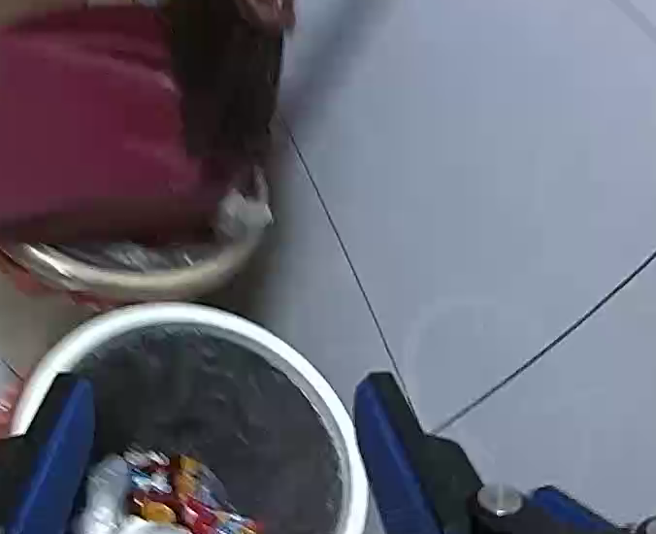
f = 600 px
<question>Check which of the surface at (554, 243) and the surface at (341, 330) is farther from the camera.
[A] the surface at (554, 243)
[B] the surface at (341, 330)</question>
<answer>B</answer>
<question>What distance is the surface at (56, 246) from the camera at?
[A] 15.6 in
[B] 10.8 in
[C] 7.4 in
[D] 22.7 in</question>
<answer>A</answer>
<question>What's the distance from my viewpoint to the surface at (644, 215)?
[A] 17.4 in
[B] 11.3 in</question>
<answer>B</answer>
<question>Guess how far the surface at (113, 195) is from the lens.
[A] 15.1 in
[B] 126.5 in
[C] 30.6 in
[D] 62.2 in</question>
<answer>A</answer>
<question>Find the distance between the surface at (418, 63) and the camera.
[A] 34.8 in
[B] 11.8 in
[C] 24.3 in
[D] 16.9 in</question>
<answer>D</answer>
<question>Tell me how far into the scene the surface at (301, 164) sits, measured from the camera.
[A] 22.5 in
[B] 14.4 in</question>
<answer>A</answer>
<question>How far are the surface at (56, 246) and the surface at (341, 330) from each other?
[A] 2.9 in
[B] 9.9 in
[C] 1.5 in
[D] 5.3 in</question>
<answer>B</answer>
